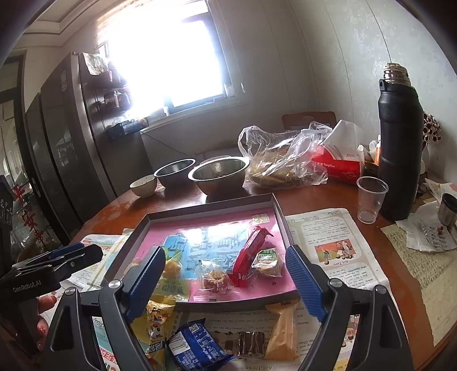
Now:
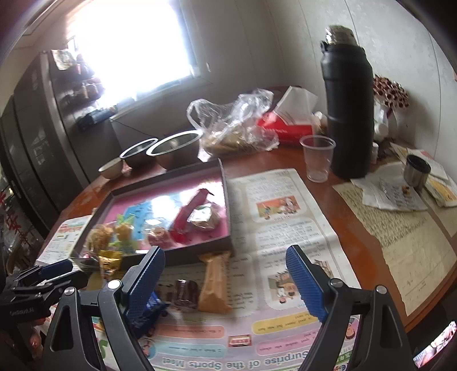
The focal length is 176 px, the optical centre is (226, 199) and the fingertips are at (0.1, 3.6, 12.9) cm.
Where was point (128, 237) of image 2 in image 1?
[176, 275]
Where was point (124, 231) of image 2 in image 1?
[172, 268]
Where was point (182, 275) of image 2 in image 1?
[243, 322]
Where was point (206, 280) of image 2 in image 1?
[277, 332]
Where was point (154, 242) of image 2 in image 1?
[213, 289]
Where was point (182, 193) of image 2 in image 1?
[232, 228]
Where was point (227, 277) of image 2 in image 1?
[296, 327]
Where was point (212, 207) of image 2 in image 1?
[276, 252]
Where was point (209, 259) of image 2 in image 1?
[280, 311]
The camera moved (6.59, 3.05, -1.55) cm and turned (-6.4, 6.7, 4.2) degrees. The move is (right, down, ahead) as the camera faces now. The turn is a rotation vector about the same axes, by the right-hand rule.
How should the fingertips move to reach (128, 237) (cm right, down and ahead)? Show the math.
Match in image 1: (176, 275)
Lens distortion: too large to triangulate
Estimated depth ~ 25.1 cm
Right of the camera ~ -16.0 cm
Down from the camera ~ 6.1 cm
From the fingertips = (right, down, depth) - fingertips = (-16.0, 6.1, 25.1) - (0.1, 3.6, 12.9) = (-16.1, 2.5, 12.2) cm
Between the fingers? no
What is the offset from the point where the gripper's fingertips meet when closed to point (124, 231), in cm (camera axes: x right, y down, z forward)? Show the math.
Match in image 1: (172, 268)
Lens distortion: too large to triangulate
Estimated depth ~ 24.8 cm
Right of the camera ~ -16.5 cm
Down from the camera ~ 5.1 cm
From the fingertips = (right, down, depth) - fingertips = (-16.5, 5.1, 24.8) - (0.1, 3.6, 12.9) = (-16.6, 1.5, 11.9) cm
Between the fingers? no
